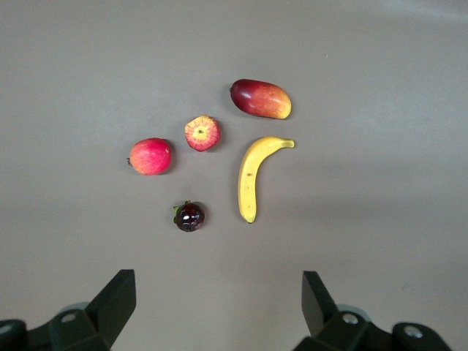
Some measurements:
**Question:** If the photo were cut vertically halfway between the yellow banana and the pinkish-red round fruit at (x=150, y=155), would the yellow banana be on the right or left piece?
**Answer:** Right

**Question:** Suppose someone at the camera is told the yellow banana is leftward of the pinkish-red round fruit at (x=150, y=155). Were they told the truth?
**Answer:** No

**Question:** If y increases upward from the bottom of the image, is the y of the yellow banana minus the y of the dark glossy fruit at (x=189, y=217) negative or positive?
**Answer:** Positive

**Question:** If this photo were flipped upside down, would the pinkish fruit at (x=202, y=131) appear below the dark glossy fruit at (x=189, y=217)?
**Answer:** Yes

